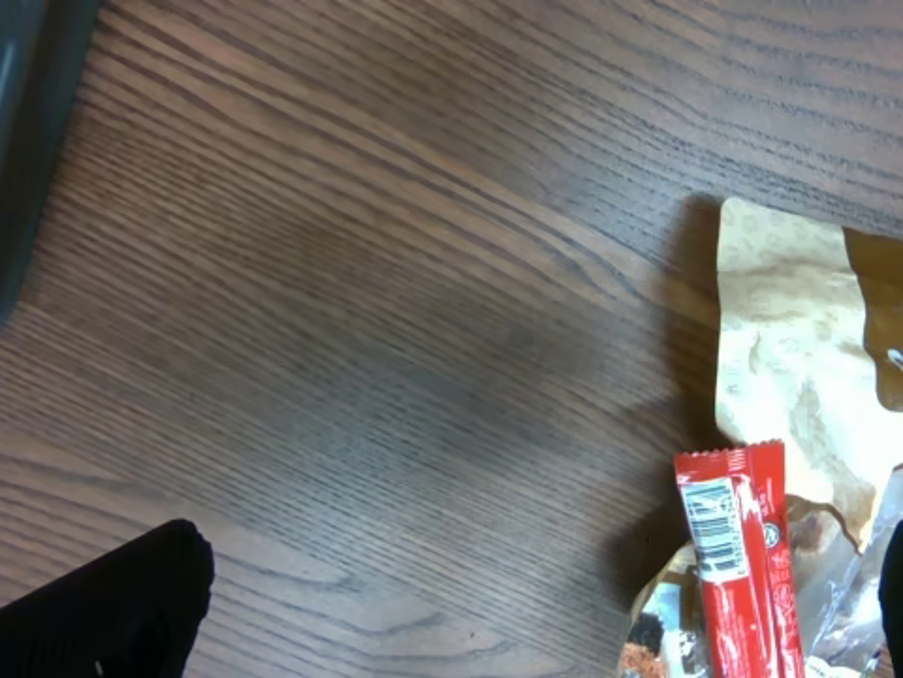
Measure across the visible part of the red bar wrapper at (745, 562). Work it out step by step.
True size ≈ 2.8 cm
Edge pixels: (701, 567), (789, 559)
Size in the image = √((789 − 701)² + (567 − 559)²) = 88 px
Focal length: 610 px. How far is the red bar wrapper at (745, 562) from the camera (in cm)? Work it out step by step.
Distance = focal length × true size / size in the image = 610 × 2.8 / 88 = 19.4 cm
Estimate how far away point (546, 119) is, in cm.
20.5
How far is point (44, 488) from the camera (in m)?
0.228
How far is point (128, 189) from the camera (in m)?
0.205
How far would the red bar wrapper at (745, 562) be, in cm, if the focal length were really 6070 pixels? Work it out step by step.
Distance = focal length × true size / size in the image = 6070 × 2.8 / 88 = 193.1 cm
